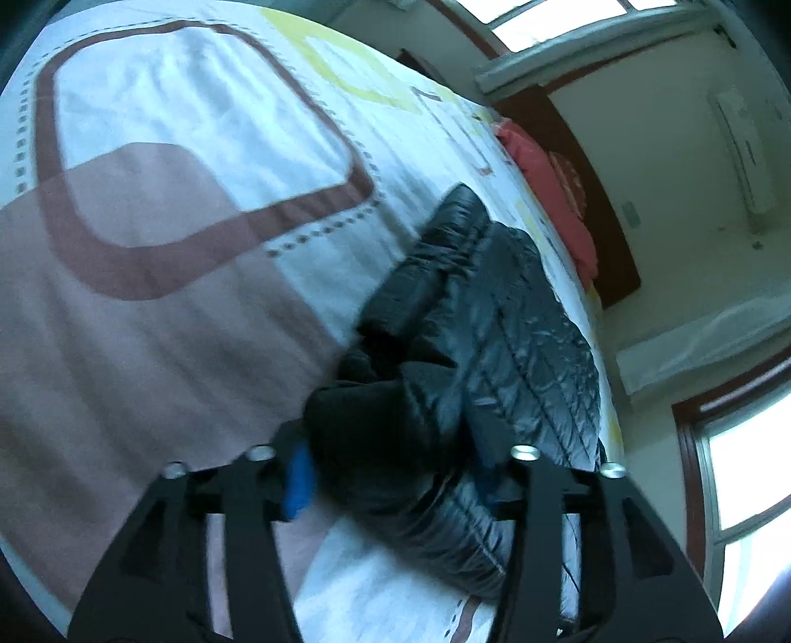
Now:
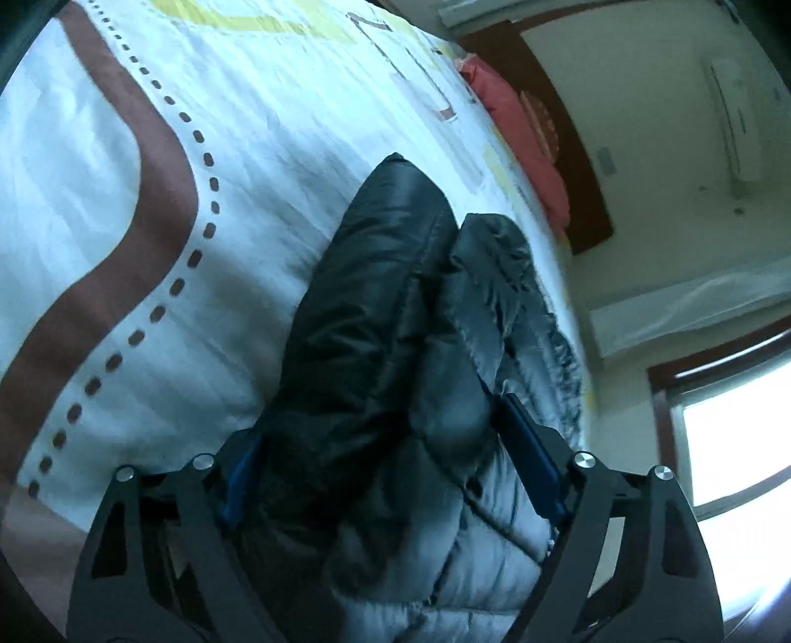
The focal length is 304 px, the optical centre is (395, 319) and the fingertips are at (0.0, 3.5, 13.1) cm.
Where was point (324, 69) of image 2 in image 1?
[409, 132]
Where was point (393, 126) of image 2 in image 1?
[450, 174]
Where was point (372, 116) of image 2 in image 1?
[440, 166]
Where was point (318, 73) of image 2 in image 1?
[407, 135]
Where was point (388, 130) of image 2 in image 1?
[451, 176]
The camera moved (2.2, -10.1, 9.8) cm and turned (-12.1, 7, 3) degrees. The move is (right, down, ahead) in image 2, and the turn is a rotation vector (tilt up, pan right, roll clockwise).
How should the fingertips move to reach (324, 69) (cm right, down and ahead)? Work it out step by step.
Same point in image 1: (409, 132)
Lens distortion: too large to triangulate
Depth by eye ≈ 15.9 cm
Right of the camera ≈ -5.2 cm
Down from the camera ≈ -18.0 cm
Offset = (right, down, depth) − fingertips = (-5.2, -18.0, 15.9) − (0.0, 3.5, 13.1) = (-5.2, -21.5, 2.8) cm
Between the fingers? no
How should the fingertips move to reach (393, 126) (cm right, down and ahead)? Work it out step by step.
Same point in image 1: (450, 174)
Lens distortion: too large to triangulate
Depth by eye ≈ 22.0 cm
Right of the camera ≈ -0.2 cm
Down from the camera ≈ -16.4 cm
Offset = (right, down, depth) − fingertips = (-0.2, -16.4, 22.0) − (0.0, 3.5, 13.1) = (-0.2, -19.9, 8.9) cm
Between the fingers? no
